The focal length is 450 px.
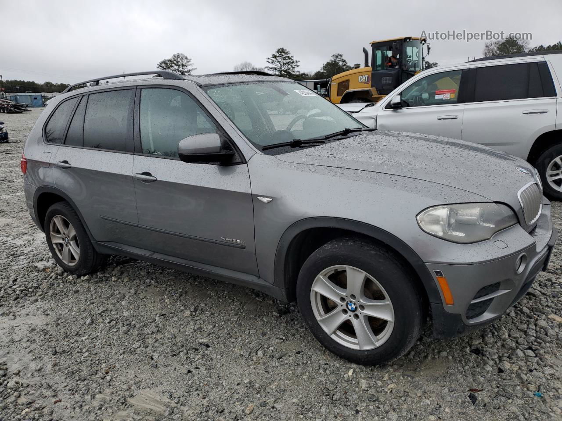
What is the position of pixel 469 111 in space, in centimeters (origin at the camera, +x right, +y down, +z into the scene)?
(260, -137, 625)

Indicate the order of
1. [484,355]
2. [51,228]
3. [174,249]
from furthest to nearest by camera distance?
[51,228]
[174,249]
[484,355]

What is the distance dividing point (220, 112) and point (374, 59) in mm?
9846

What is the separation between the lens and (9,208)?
696 cm

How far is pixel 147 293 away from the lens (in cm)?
388

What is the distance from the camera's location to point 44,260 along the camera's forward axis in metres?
4.80

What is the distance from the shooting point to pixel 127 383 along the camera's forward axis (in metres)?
2.69

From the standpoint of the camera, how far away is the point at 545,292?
3436mm

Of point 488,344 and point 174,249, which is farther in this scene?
point 174,249

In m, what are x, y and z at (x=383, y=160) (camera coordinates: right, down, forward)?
(0.62, -0.30, 2.73)

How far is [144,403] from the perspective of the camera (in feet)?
8.26

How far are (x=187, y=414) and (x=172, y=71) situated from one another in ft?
8.24

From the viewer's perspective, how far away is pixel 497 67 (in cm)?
614

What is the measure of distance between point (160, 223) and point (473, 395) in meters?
2.30

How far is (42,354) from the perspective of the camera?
9.96 feet

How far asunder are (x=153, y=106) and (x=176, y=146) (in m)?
0.45

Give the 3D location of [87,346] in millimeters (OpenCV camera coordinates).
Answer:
(-1330, 936, 3107)

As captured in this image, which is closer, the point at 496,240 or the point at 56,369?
the point at 496,240

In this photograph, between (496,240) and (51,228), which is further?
(51,228)

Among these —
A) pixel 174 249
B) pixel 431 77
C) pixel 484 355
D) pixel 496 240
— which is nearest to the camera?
pixel 496 240

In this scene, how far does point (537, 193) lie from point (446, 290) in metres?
1.09

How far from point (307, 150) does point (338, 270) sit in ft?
2.72

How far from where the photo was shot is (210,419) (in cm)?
238
